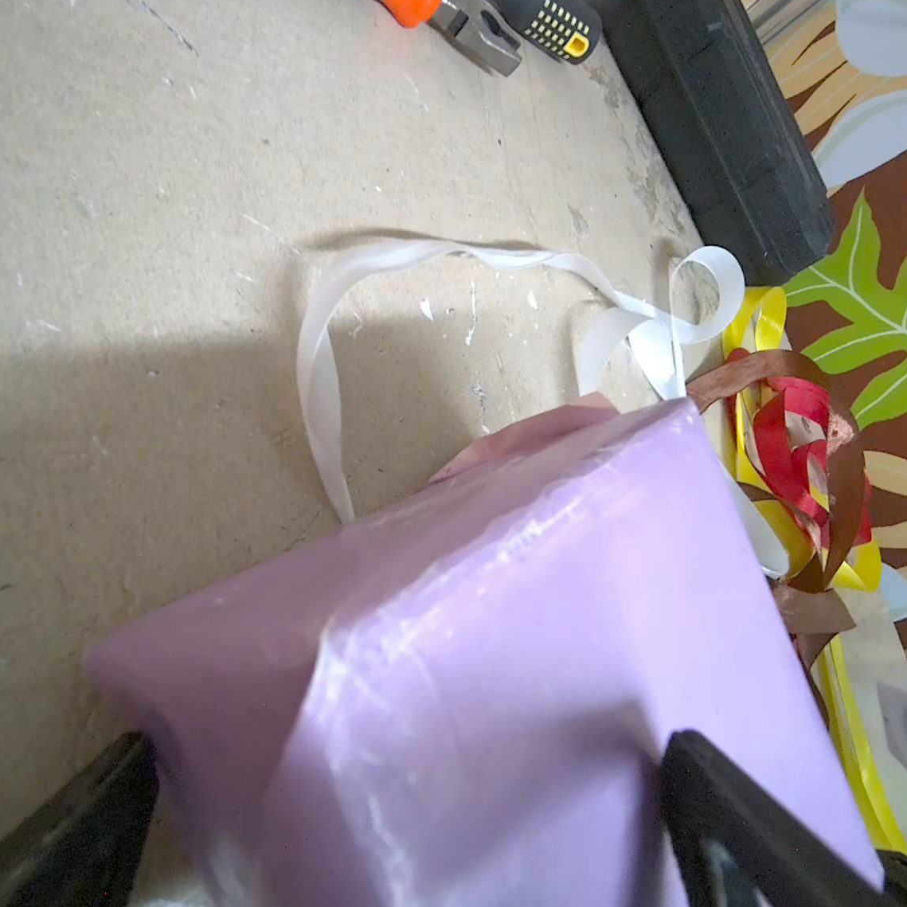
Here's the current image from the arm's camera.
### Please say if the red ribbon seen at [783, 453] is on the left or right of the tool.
right

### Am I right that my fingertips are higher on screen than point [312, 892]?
yes

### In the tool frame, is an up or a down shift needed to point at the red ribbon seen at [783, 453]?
down

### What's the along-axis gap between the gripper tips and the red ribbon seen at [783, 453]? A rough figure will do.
~11 in

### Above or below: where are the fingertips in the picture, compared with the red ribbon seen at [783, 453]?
below

